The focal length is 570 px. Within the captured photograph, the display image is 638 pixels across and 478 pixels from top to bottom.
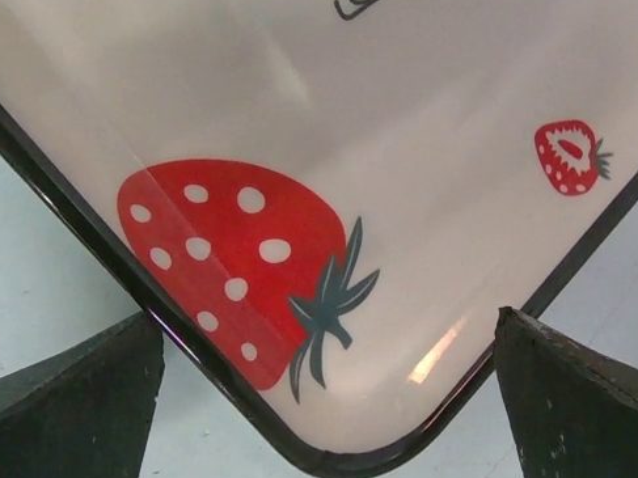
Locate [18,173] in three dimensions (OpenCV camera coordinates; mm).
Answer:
(-67, -15, 128)

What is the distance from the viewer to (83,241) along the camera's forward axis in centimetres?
13.5

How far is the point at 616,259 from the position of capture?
25.5cm

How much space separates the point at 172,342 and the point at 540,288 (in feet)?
0.447

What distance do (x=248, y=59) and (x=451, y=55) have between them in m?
0.072

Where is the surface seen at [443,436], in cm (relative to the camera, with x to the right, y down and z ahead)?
(4.8, 7.7, 21.5)

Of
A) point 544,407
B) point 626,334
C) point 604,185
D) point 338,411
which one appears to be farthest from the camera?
point 626,334

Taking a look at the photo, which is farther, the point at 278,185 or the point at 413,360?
the point at 413,360

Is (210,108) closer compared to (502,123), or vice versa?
(210,108)

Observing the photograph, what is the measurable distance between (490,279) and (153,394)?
0.409 ft

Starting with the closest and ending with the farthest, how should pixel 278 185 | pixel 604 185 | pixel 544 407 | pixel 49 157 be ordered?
pixel 544 407 → pixel 49 157 → pixel 278 185 → pixel 604 185

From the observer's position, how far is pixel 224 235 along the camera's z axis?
15.5 centimetres

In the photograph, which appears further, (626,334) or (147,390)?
(626,334)

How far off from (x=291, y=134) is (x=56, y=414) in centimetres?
9.9

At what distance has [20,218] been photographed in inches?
5.08

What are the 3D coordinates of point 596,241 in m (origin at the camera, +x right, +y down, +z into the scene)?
(0.112, 0.001, 0.223)

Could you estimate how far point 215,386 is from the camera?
0.160 metres

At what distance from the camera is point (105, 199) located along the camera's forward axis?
0.450ft

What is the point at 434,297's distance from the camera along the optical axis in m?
0.194

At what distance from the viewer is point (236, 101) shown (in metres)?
0.151

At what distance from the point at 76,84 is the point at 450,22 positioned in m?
0.115

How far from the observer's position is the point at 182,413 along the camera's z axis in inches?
6.16

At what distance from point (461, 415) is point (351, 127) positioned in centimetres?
12.3
